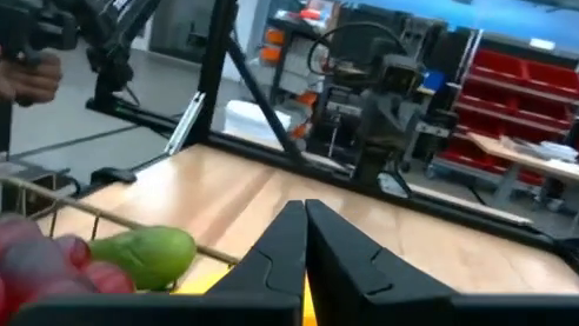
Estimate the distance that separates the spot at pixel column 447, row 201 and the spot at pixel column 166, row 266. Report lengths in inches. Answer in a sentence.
The actual distance between the spot at pixel column 447, row 201 and the spot at pixel column 166, row 266 is close to 28.6 in.
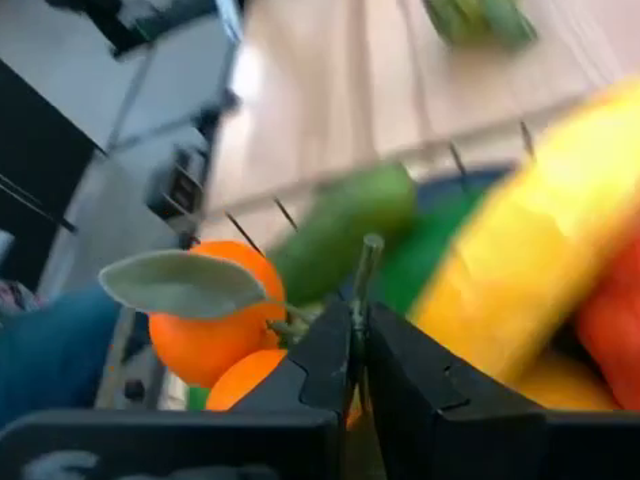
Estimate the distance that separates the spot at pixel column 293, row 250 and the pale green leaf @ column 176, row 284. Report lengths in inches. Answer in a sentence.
The actual distance between the spot at pixel column 293, row 250 and the pale green leaf @ column 176, row 284 is close to 3.3 in.
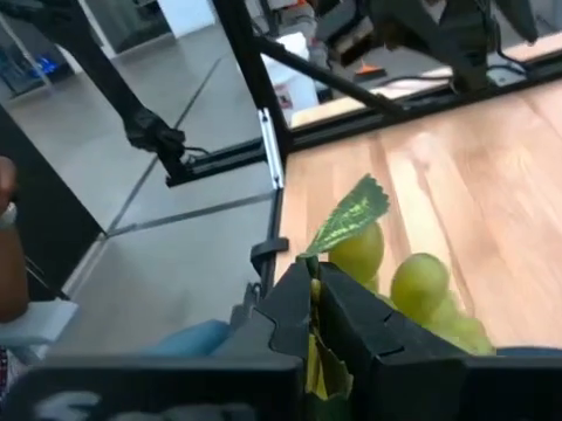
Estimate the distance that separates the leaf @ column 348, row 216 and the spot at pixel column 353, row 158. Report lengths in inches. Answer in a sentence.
The actual distance between the leaf @ column 348, row 216 and the spot at pixel column 353, row 158 is close to 22.4 in.
